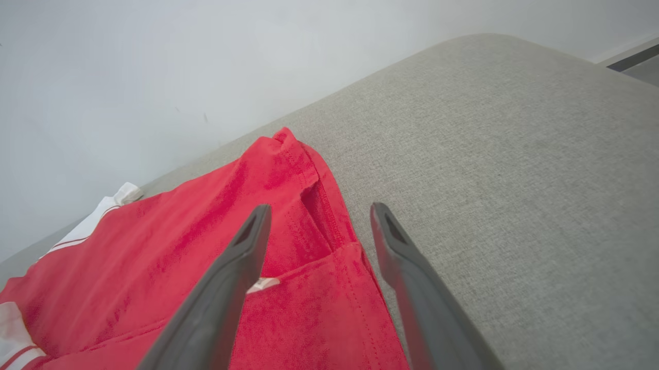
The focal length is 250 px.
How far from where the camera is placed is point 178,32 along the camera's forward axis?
386 mm

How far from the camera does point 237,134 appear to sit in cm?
51.9

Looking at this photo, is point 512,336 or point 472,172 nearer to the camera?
point 512,336

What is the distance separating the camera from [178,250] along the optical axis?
23.0 centimetres

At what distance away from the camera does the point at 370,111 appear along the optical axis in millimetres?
276

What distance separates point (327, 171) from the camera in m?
0.223

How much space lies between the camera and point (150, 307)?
202 millimetres

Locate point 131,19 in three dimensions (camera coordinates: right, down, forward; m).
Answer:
(-0.299, -0.276, 0.362)

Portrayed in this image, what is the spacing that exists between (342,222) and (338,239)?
0.013 meters

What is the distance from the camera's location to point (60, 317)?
0.778ft

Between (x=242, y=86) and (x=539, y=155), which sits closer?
(x=539, y=155)

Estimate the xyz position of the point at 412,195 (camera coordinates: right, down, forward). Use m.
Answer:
(0.060, -0.007, 0.184)

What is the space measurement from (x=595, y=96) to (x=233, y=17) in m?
0.462

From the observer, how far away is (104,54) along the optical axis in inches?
15.06

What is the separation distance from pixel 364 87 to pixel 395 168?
174mm

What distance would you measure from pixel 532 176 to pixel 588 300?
81 millimetres

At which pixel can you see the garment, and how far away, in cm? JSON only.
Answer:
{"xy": [205, 231], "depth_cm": 23.8}

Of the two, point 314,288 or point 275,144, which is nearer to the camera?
point 314,288
